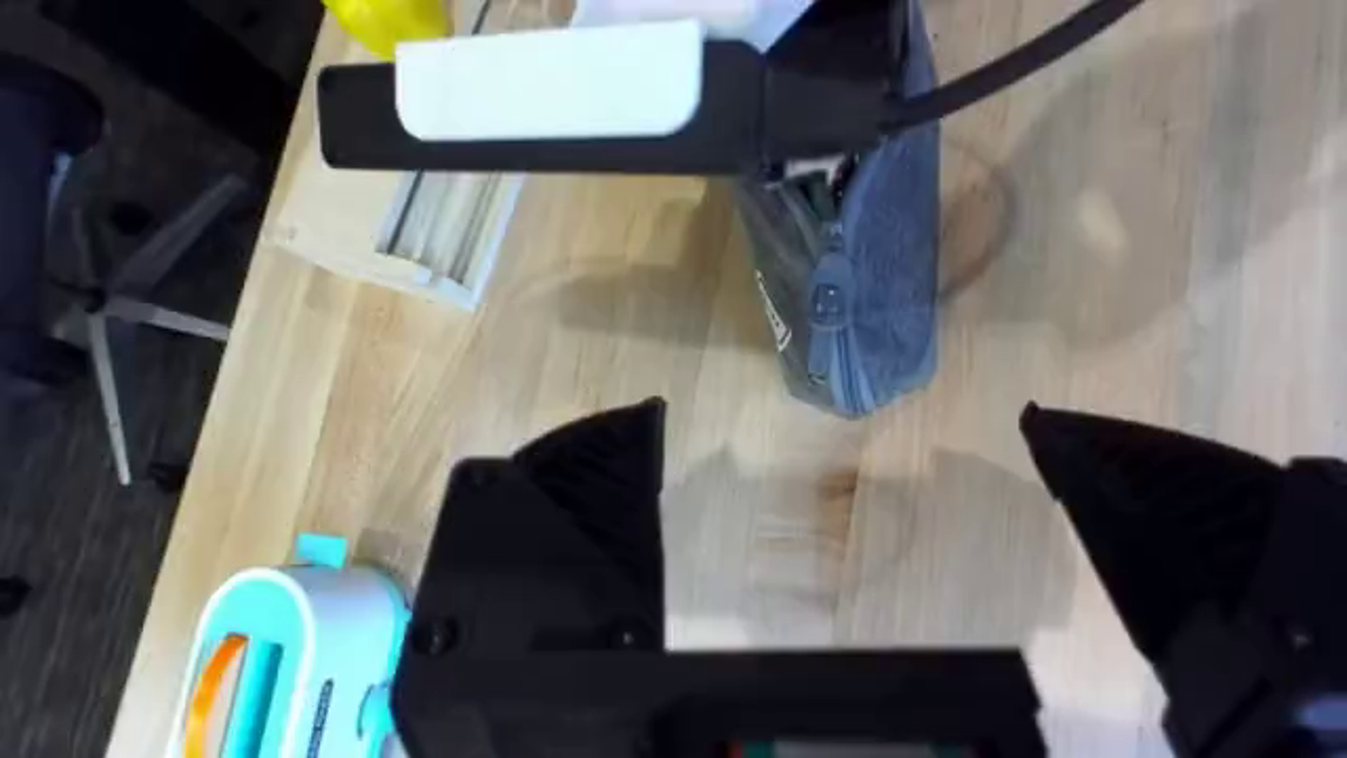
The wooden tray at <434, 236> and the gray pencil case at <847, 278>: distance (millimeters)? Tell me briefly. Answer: Just about 248 mm.
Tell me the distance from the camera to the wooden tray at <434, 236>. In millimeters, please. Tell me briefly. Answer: Close to 444 mm.
